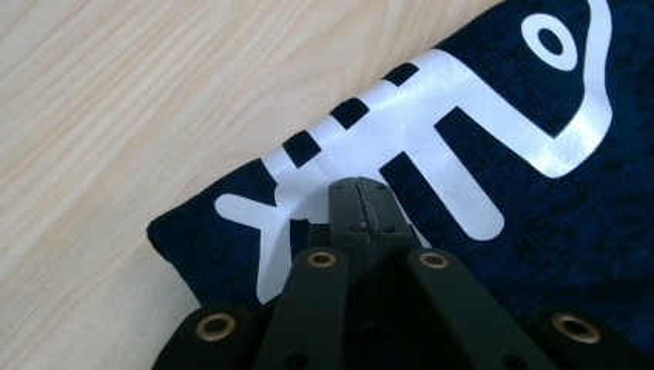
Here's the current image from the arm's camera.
From the camera, how far is the point at (x=340, y=267)? (in cm) Digits only. -> 7.0
How far back from the lens is the point at (x=250, y=293)? (in cm) Digits only. -> 9.5
At what distance from the camera does the point at (x=482, y=265) appear? (in cm) Digits only. -> 11.1
depth from camera for the point at (x=438, y=28)
(in cm) Digits only. -> 17.6
In this picture, how far from the camera is the point at (x=139, y=128)? (in cm) Digits only. -> 13.6
